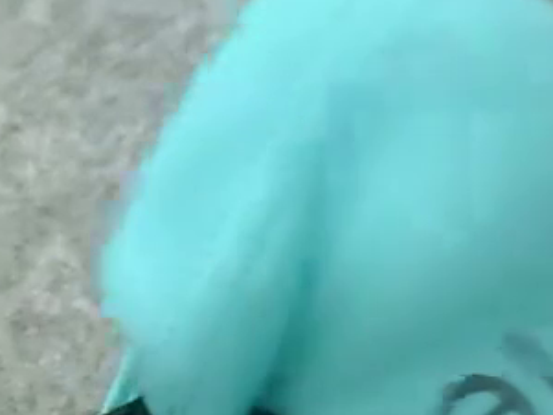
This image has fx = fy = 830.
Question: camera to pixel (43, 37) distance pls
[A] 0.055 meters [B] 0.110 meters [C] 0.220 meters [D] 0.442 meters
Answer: [B] 0.110 meters

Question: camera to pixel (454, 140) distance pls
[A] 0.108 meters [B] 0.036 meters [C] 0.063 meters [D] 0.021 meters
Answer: [A] 0.108 meters

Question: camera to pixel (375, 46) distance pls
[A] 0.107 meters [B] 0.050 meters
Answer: [A] 0.107 meters

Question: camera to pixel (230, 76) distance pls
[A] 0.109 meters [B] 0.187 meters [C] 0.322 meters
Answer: [A] 0.109 meters

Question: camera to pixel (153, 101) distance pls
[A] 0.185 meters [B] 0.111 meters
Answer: [B] 0.111 meters

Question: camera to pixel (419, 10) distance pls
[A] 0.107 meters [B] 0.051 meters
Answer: [A] 0.107 meters

